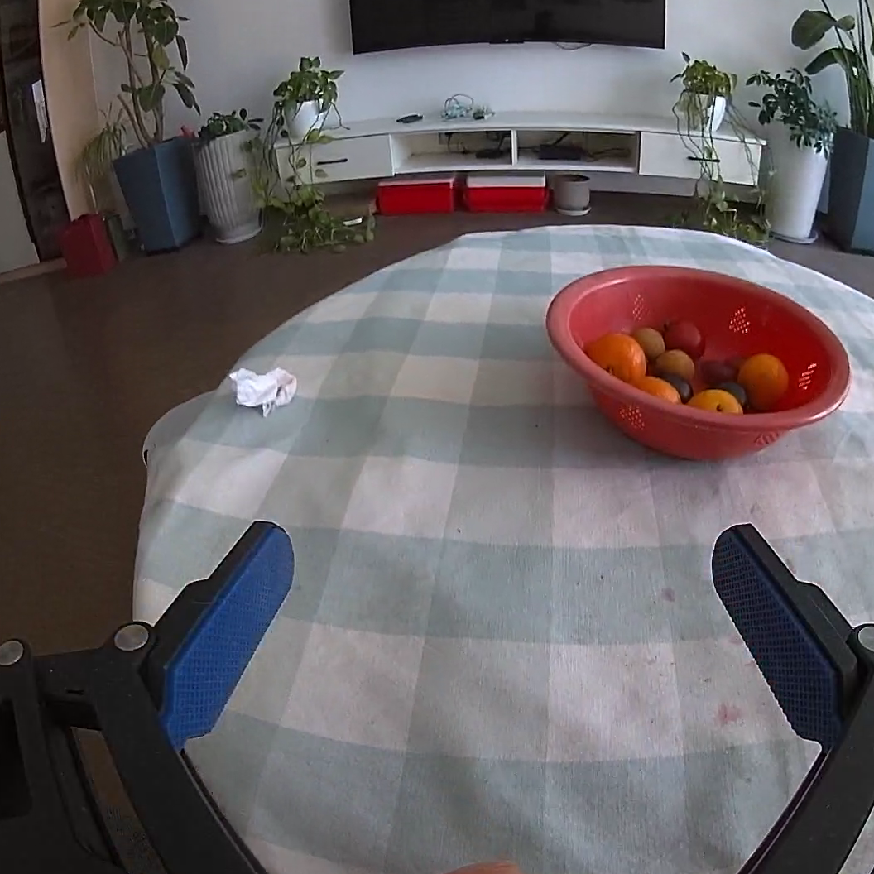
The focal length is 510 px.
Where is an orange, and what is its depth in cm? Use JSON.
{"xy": [616, 354], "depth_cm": 30.1}
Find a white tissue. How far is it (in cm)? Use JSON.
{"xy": [257, 391], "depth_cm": 32.6}
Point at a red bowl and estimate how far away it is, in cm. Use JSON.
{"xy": [740, 316], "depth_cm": 35.9}
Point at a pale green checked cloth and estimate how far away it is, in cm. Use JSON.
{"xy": [501, 656], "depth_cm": 19.0}
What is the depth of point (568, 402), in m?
0.328
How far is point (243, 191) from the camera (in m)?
2.332
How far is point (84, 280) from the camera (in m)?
2.234
